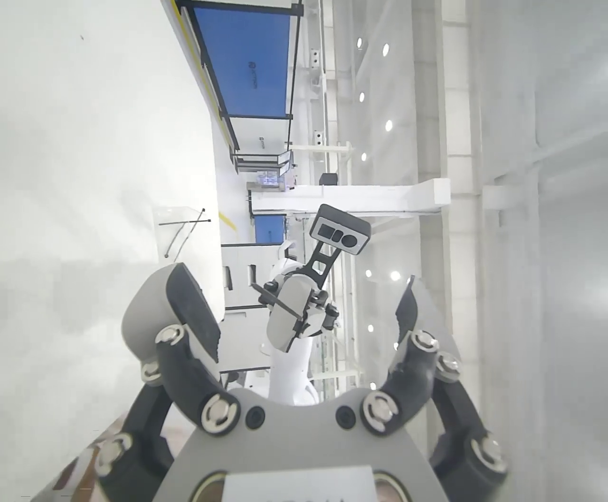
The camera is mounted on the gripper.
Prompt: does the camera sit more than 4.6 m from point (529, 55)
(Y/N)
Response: N.

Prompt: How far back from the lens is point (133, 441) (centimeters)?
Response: 6.4 cm.

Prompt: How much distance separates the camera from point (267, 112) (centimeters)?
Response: 222.1 cm.

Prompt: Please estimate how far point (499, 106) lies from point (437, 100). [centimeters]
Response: 81.6 cm.

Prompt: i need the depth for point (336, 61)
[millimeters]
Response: 4406 mm.

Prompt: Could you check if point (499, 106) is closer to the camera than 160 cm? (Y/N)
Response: N.

